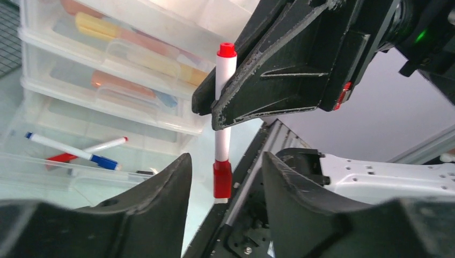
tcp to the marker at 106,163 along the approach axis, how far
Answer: 79 mm
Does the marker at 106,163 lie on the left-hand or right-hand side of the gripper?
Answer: left
